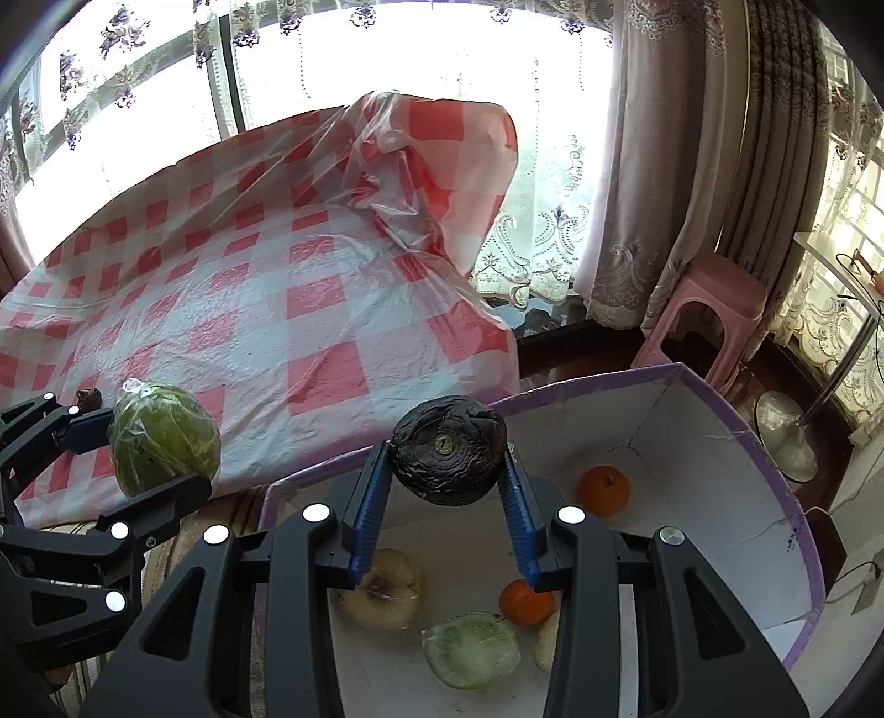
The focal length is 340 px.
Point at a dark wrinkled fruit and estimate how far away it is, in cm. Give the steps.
Position in the image: (449, 444)
Endpoints: (393, 450), (504, 450)
Span in pixels = 504 − 393 = 111 px
Physical span ≈ 3.8 cm
Depth = focal length × physical span ÷ span in pixels = 340 × 3.8 ÷ 111 = 11.6 cm
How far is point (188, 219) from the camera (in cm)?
46.1
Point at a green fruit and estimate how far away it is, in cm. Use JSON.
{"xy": [164, 434], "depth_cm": 9.8}
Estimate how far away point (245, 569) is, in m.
0.06
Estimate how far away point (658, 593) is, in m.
0.05
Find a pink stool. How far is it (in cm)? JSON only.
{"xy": [713, 283], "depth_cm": 71.6}
